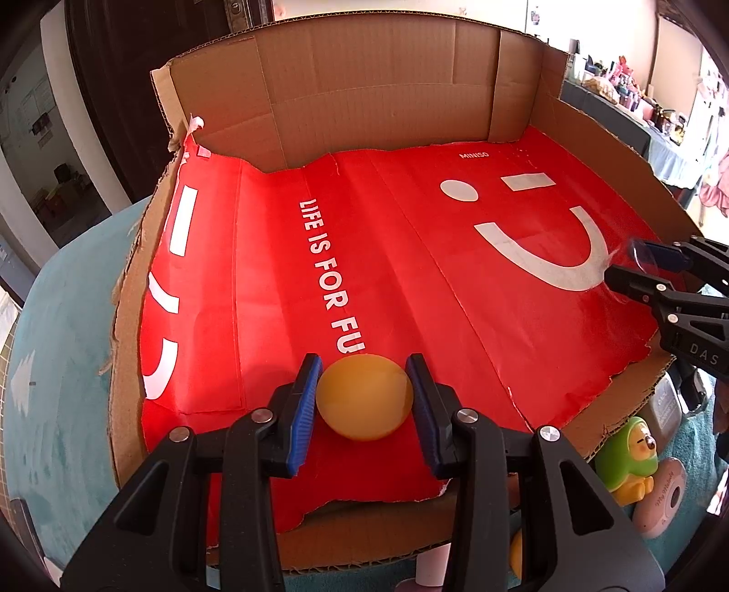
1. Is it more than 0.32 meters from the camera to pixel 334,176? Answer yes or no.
No.
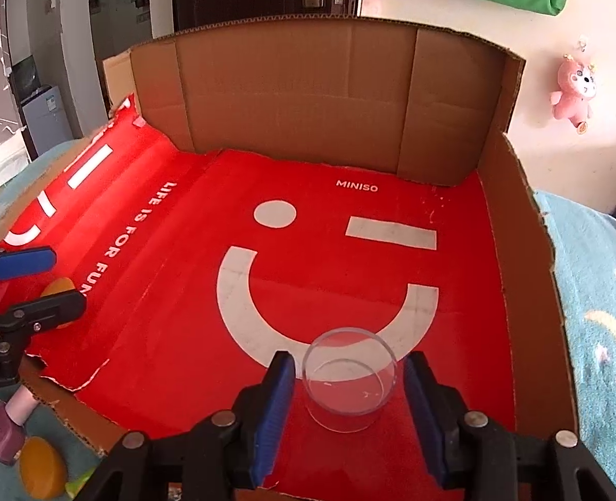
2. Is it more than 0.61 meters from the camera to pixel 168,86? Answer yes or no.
No.
